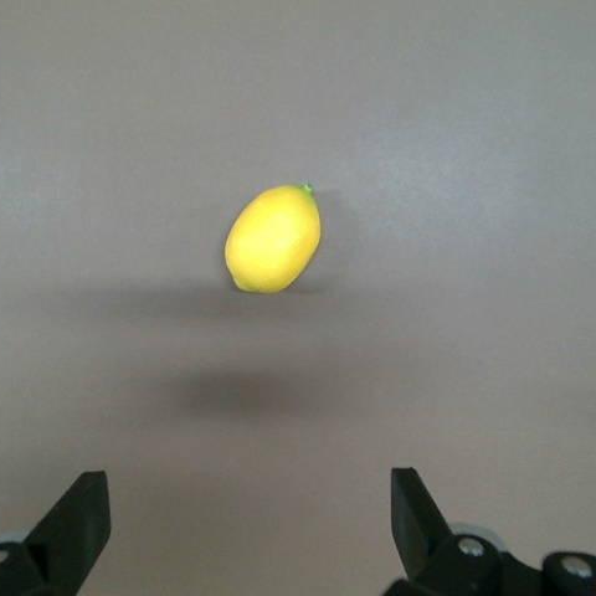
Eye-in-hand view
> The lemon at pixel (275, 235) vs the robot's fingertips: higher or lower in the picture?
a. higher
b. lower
a. higher
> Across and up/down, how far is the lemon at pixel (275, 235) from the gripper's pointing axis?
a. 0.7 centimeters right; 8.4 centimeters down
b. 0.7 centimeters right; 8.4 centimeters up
b. 0.7 centimeters right; 8.4 centimeters up
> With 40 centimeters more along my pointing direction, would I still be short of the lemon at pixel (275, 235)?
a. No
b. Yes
a. No
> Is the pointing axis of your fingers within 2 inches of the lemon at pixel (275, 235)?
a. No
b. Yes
a. No
